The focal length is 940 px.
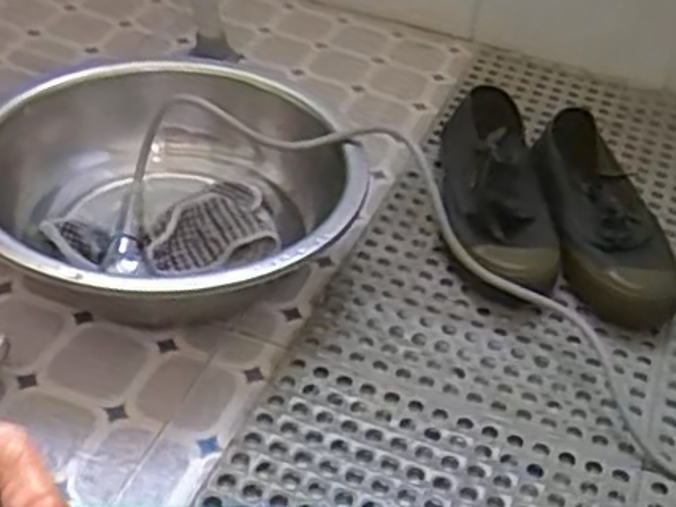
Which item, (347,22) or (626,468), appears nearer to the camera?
(626,468)

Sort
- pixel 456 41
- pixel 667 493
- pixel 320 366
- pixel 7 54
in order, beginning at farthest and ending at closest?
pixel 456 41, pixel 7 54, pixel 320 366, pixel 667 493

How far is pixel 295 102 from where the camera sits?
906 millimetres

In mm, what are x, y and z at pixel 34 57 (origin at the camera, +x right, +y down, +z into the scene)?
(-350, -225, 1097)

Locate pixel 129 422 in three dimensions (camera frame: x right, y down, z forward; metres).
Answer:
(-0.151, 0.122, 0.686)

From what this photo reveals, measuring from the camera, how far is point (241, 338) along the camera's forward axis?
760 mm

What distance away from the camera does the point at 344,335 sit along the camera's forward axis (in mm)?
772

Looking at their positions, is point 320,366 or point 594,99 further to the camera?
point 594,99

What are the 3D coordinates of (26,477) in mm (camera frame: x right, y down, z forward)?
(-114, 82, 349)

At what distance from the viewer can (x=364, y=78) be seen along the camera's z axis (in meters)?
1.127

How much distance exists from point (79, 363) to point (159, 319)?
70 millimetres

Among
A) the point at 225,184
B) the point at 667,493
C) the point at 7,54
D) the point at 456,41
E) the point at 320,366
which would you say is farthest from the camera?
the point at 456,41

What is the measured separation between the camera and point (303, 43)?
119.6 centimetres

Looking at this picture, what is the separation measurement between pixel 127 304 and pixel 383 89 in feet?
1.529

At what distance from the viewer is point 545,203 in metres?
0.875

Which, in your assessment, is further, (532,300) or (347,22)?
(347,22)

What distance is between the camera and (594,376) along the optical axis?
29.87 inches

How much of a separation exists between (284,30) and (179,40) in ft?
0.501

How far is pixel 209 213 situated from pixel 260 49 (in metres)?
0.400

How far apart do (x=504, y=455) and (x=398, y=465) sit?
0.081m

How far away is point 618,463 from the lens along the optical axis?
69.3cm

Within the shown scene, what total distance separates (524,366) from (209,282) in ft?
0.879

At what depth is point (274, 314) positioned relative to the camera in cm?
78.5
